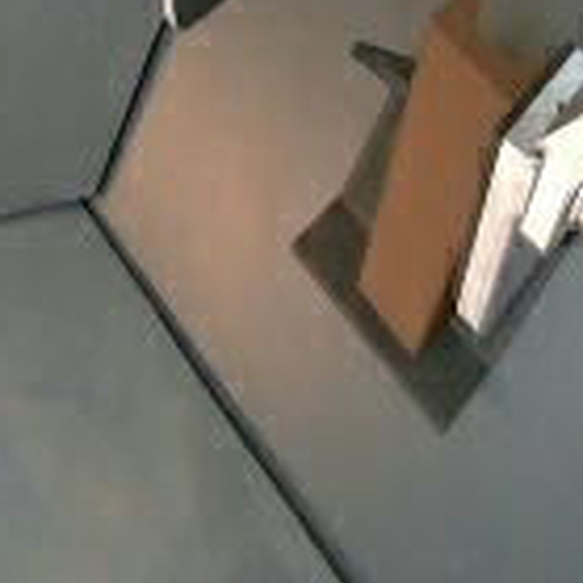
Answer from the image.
Say the depth of the spot at 94,174.
It's about 51.5 centimeters away.
What's the depth to the spot at 182,304?
Somewhere near 49.3 centimeters.
What's the length of the vector from the spot at 316,480 to the spot at 94,174?
Around 24.8 centimeters, point to point.
Report the point-to-point distance between the spot at 98,543 and the spot at 182,304.
About 13.7 centimeters apart.
depth of the spot at 346,350
The spot at 346,350 sits about 42.4 centimeters away.
How much distance separates the camera from the spot at 316,480?
44.6 centimeters, roughly.
Let me know the depth of the spot at 81,320.
Looks like 49.7 centimeters.
